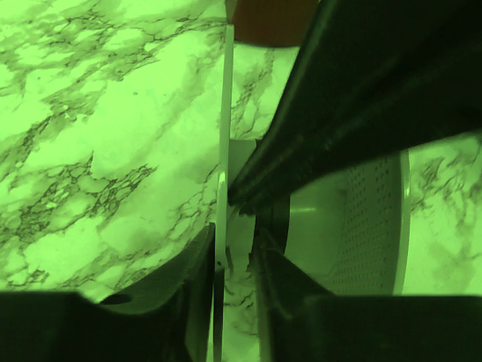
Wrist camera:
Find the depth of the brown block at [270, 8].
I'd estimate 0.345 m.
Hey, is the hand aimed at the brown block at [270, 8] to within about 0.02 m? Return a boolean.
False
